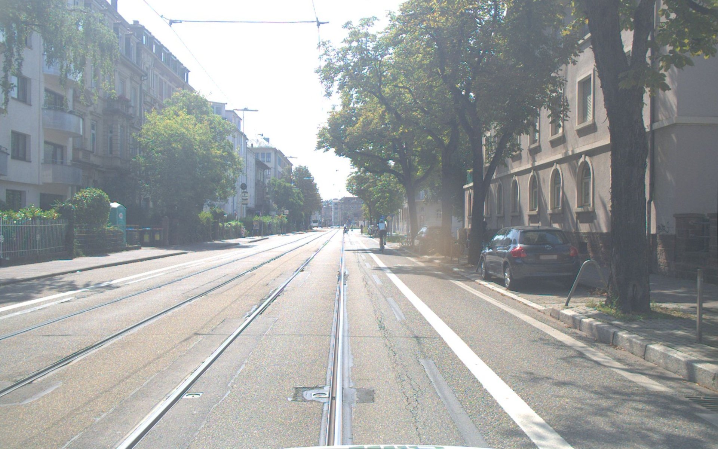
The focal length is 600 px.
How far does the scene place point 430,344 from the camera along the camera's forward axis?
7888 mm

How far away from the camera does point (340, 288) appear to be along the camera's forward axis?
14.7 meters

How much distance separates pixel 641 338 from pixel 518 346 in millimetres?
1576

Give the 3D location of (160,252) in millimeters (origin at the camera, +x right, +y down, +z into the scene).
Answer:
(-10907, 1630, 32272)

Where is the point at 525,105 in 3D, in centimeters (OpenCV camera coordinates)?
(578, -395, 2167)

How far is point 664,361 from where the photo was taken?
7261 mm

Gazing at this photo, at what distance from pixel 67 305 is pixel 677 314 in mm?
10682

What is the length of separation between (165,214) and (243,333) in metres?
33.5

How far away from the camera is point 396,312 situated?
10552mm

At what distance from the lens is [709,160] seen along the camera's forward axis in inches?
643

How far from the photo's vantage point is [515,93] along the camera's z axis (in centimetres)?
2082

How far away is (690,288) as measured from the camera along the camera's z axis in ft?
44.1

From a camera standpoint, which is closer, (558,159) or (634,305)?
(634,305)

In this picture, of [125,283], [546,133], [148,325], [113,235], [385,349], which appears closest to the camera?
[385,349]

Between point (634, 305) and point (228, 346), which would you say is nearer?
point (228, 346)

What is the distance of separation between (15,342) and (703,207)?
1620 centimetres

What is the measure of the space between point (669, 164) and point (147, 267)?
57.4 ft

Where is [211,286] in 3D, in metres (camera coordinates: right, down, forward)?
(-3.85, 1.57, 15.15)

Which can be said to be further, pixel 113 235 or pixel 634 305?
pixel 113 235

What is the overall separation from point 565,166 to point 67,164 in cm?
2921

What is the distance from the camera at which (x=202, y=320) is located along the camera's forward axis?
31.4 ft

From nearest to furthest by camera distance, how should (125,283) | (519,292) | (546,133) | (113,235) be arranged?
(519,292) < (125,283) < (546,133) < (113,235)

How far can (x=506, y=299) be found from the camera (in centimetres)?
1316
